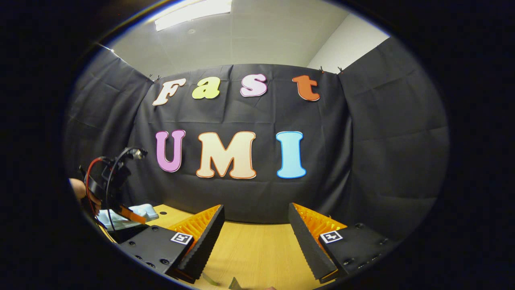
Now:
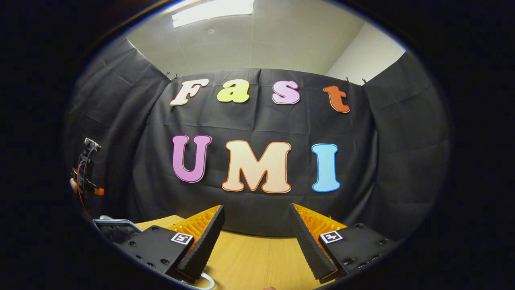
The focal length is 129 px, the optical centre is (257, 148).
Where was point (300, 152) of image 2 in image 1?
[264, 140]
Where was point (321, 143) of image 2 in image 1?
[286, 131]
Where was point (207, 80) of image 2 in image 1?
[184, 80]
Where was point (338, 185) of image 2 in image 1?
[304, 172]
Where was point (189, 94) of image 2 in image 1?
[168, 94]
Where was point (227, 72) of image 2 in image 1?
[202, 71]
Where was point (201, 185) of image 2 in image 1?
[179, 174]
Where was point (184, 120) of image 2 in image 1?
[165, 117]
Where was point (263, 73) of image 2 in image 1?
[234, 69]
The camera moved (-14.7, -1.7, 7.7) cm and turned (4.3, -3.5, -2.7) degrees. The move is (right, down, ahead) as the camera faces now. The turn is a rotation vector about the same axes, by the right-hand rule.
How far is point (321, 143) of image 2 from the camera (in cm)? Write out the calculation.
Match in image 1: (286, 131)
Lens distortion: too large to triangulate
Depth ≈ 68.8 cm
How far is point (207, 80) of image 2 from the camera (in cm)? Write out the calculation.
Match in image 1: (184, 80)
Lens distortion: too large to triangulate
Depth ≈ 85.3 cm
